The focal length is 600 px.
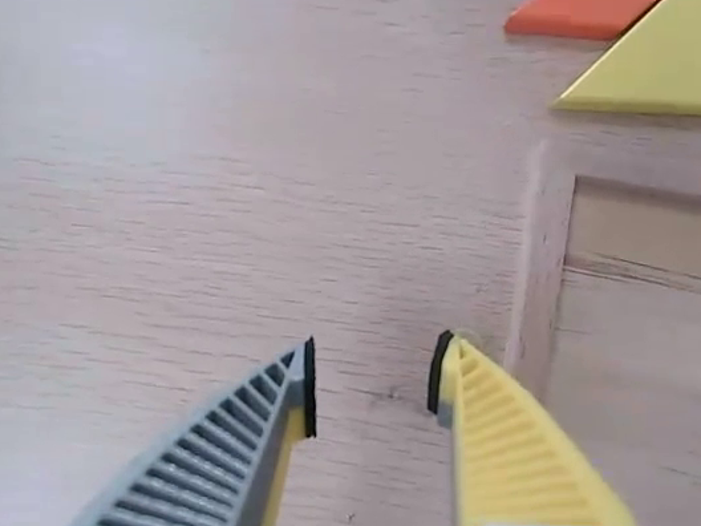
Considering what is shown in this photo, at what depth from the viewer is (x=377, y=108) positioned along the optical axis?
178 millimetres

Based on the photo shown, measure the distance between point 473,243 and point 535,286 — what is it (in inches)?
0.84

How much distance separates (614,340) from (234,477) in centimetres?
12.5

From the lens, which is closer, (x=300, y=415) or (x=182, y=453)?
(x=182, y=453)

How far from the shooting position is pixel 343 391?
0.168 m

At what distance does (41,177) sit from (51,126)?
1.5 centimetres

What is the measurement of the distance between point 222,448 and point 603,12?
162 mm

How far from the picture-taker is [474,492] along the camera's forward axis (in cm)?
9.0

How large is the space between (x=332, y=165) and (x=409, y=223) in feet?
0.092

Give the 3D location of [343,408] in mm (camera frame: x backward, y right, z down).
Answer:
(-168, -2, 41)

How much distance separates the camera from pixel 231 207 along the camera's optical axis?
17.2cm

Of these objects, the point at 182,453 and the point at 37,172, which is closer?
the point at 182,453

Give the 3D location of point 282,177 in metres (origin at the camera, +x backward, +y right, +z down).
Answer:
(-0.174, -0.020, -0.025)

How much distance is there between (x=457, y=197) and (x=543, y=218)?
25mm

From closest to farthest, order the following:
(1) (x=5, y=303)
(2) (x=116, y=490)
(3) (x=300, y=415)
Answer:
(2) (x=116, y=490) < (3) (x=300, y=415) < (1) (x=5, y=303)

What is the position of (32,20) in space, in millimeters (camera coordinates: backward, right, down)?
(-174, -91, -70)

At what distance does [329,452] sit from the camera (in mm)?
166

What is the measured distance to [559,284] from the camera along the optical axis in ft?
0.571

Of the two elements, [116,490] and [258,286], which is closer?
[116,490]

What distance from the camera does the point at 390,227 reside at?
174 millimetres

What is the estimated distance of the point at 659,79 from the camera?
17.6 cm

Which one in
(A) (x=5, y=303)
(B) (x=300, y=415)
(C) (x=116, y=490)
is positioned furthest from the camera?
(A) (x=5, y=303)

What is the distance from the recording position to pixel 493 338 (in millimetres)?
172
